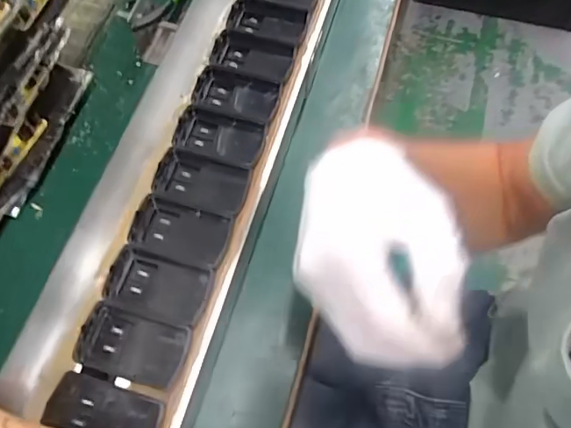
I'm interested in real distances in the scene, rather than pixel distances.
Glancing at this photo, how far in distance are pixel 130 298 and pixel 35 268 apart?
0.415 feet

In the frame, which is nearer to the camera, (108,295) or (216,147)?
(108,295)

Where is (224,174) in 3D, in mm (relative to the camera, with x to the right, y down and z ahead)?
(-47, -30, 378)

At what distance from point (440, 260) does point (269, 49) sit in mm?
273

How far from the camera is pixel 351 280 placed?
0.800 ft

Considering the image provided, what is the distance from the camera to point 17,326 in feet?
1.249

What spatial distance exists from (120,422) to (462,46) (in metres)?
1.527

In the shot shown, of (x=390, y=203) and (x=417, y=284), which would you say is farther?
(x=390, y=203)

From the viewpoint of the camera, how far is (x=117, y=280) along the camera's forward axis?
335 mm

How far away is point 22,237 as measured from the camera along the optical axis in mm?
412

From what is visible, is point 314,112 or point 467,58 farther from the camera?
point 467,58

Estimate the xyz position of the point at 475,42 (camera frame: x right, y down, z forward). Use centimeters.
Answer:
(58.3, -52.6, 153.9)

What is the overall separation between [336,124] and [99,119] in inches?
8.95

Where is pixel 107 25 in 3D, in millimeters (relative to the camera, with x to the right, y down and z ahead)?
(-185, -195, 508)

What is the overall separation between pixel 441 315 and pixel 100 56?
0.421 m

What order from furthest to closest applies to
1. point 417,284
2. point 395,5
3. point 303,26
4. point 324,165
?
1. point 395,5
2. point 303,26
3. point 324,165
4. point 417,284

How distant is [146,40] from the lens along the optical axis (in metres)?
0.503

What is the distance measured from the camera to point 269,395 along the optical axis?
0.379 m

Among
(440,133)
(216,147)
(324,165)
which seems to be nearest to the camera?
(324,165)

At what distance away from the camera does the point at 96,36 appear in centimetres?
50.2

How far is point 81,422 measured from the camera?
305 mm

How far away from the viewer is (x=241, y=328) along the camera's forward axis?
383mm

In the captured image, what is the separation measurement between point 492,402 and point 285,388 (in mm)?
190
